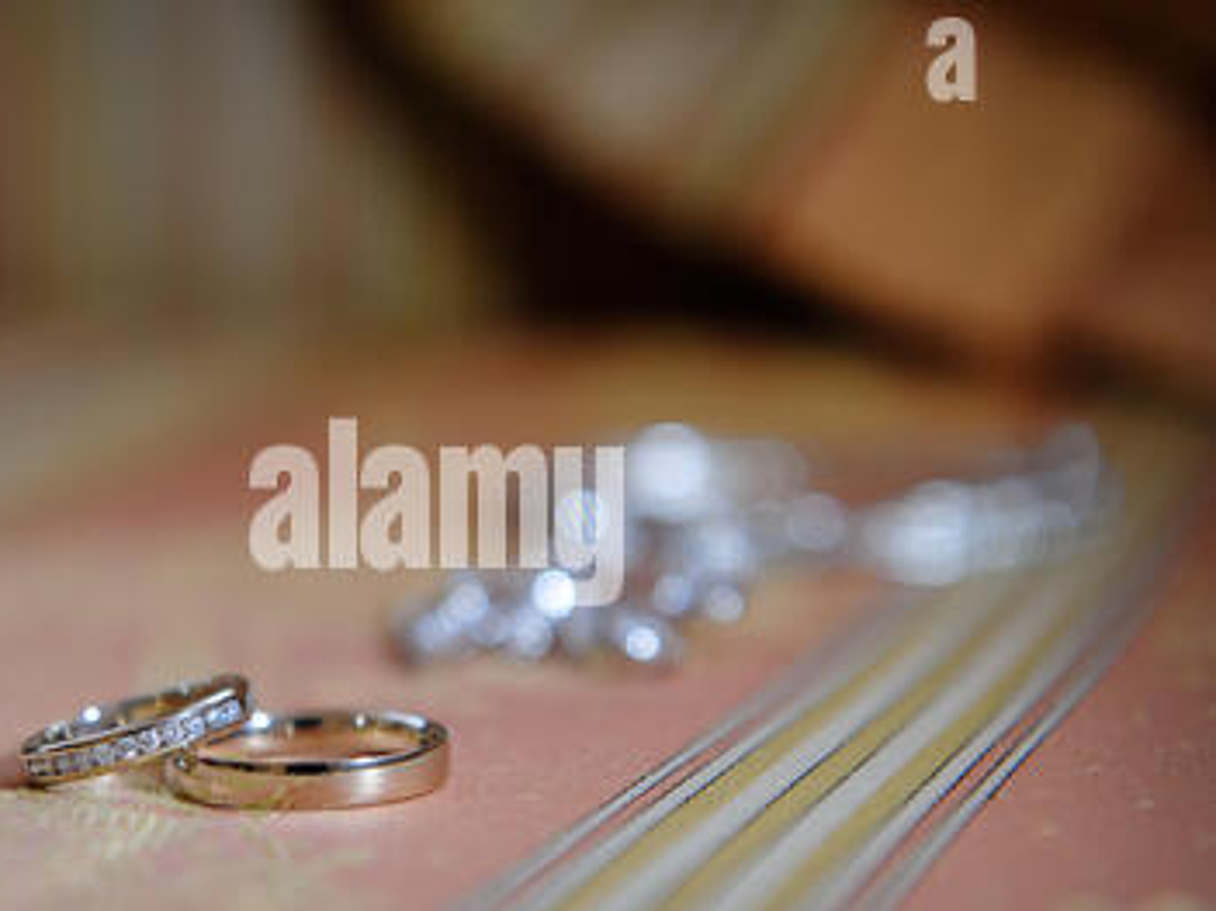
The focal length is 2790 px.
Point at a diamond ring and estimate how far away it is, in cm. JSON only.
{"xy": [136, 732], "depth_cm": 20.4}
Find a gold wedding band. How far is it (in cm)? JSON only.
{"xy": [313, 760], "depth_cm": 21.3}
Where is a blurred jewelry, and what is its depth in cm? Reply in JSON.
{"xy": [756, 535], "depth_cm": 28.5}
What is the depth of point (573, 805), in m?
0.203
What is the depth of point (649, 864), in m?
0.191
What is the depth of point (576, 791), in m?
0.206
